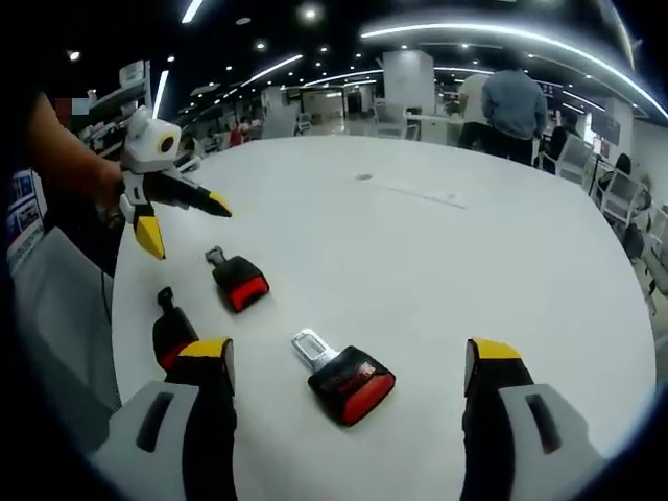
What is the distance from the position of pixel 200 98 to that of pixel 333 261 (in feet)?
22.21

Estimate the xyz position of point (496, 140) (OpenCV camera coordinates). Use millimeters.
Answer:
(1228, -833, 1274)

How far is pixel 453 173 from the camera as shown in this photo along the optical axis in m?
0.52

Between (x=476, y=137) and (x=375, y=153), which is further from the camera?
(x=476, y=137)

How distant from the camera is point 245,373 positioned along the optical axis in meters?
0.15

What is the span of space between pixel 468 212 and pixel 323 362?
0.34m

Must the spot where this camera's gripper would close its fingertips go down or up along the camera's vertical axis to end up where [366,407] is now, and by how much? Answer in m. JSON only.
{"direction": "down", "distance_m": 0.043}

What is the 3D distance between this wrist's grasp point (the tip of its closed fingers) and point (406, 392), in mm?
64

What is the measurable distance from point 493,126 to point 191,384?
1.98m

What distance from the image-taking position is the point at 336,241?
30.3 centimetres

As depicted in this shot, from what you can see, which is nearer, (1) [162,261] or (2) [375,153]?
(1) [162,261]

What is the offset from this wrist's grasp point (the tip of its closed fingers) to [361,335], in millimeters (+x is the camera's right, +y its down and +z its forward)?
(14, 16, 54)

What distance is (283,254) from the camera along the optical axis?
0.29 m

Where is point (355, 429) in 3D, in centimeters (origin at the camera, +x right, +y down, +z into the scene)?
(1.0, 12.6, 11.1)

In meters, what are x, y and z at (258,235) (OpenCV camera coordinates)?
(-0.134, -0.016, 0.340)

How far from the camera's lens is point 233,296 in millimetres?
201

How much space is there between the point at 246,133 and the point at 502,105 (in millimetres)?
4480

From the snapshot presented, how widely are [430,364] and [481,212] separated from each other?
0.30 m

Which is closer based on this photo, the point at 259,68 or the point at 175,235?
the point at 175,235

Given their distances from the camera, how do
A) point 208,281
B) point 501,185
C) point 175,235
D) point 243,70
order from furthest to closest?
point 243,70 > point 501,185 > point 175,235 > point 208,281

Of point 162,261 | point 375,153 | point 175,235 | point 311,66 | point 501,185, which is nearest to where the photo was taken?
point 162,261

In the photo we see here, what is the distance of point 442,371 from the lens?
139mm

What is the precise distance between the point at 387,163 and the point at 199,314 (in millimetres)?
611

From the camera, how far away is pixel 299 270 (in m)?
0.26

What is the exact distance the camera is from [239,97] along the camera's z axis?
182.03 inches

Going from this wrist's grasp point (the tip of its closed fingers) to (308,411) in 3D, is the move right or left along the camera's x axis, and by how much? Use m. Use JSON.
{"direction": "left", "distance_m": 0.028}

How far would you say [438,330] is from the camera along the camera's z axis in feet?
0.56
